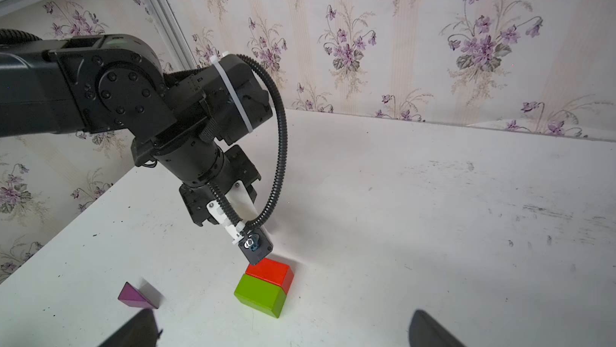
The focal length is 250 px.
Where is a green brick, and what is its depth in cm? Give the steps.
Location: (257, 293)
Endpoints: (237, 285), (283, 304)
Apparent size = sqrt((283 - 237)**2 + (304 - 285)**2) = 50 px
Real size ~ 6.6 cm
Depth = focal length * real size / apparent size = 250 * 6.6 / 50 = 33.0 cm
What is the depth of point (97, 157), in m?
0.692
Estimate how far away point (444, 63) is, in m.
0.468
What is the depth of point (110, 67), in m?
0.193
